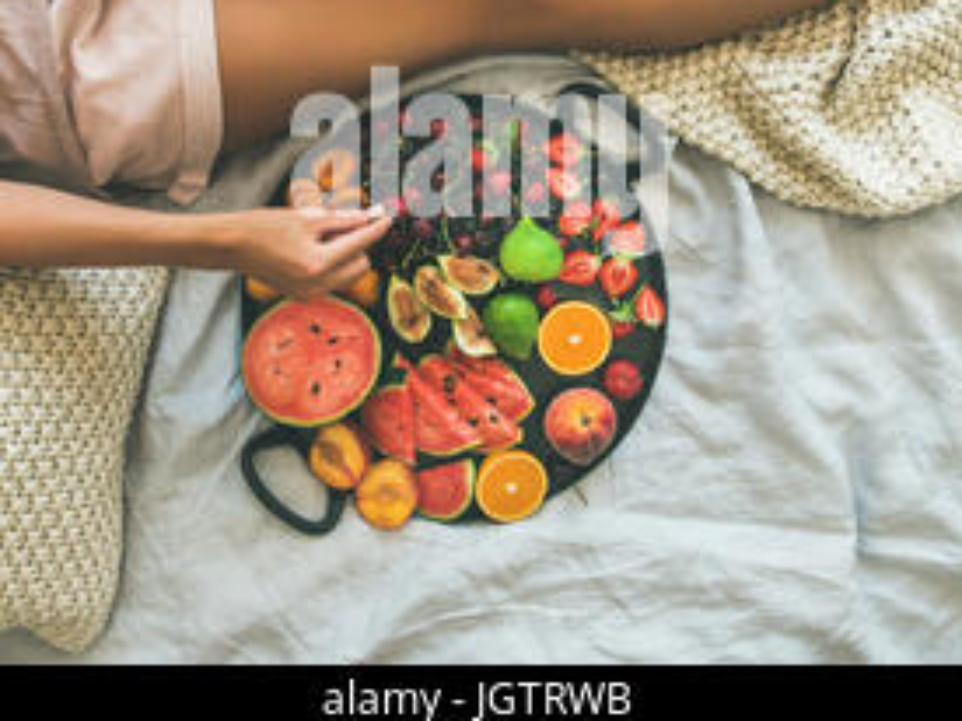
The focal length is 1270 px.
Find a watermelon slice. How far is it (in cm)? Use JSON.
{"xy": [313, 362], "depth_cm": 105.6}
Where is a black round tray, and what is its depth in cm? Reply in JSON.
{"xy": [439, 334], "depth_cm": 107.5}
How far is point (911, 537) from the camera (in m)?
1.071
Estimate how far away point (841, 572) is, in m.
1.049
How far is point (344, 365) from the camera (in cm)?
105.8
